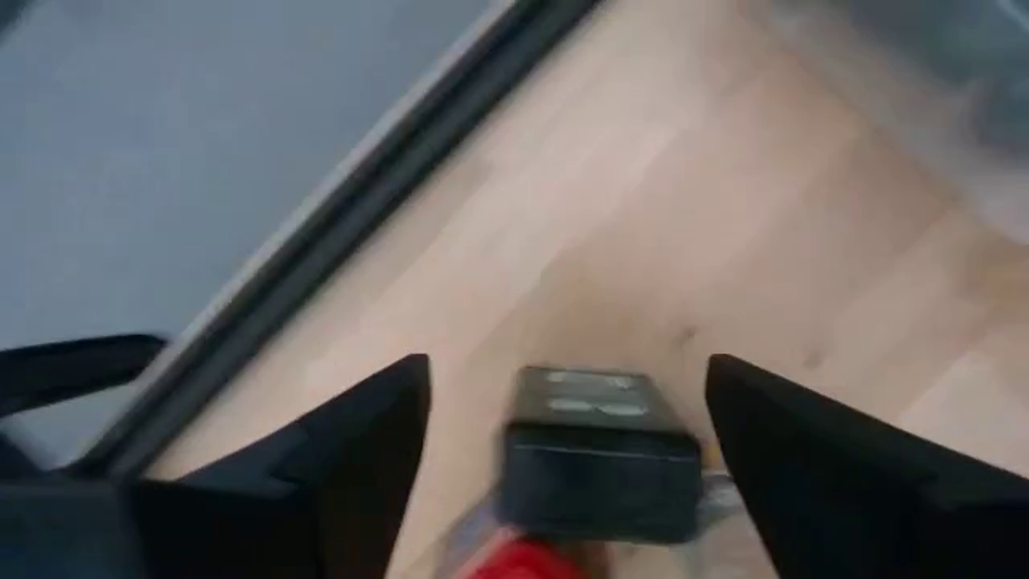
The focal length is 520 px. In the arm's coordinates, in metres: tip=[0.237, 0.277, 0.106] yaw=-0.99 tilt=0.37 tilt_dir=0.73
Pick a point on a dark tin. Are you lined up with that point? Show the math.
Dark tin: pixel (603, 451)
Spot straight below the gripper: (559, 344)
Gap right in the picture ~ 0.010 m
Gap up in the picture ~ -0.021 m
Picture right, in the arm's axes = (cos(yaw), sin(yaw)) = (cos(-0.99), sin(-0.99)) = (0.549, -0.836)
Picture up, in the arm's axes = (-sin(yaw), cos(yaw)) = (0.836, 0.549)
Move = gap right * picture right + gap up * picture up = 0.010 * (0.549, -0.836) + (-0.021) * (0.836, 0.549) = (-0.012, -0.020) m
Goal = tip + move = (0.237, 0.277) + (-0.012, -0.020) = (0.225, 0.257) m
Distance to move = sqrt((-0.012)**2 + (-0.020)**2) = 0.023 m
Lined up (within 0.02 m)? 0.023 >= 0.02, so no
